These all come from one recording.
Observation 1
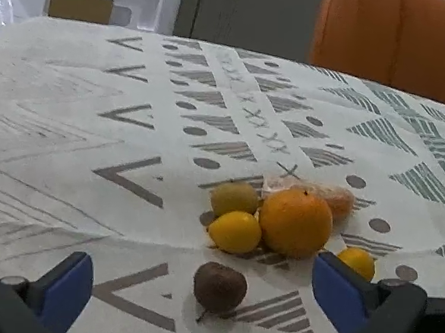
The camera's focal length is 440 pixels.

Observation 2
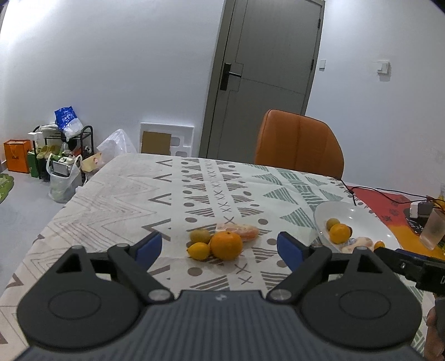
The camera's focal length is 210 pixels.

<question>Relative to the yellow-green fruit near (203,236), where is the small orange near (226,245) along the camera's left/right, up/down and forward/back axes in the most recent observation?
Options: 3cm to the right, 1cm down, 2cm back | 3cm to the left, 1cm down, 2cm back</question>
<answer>3cm to the right, 1cm down, 2cm back</answer>
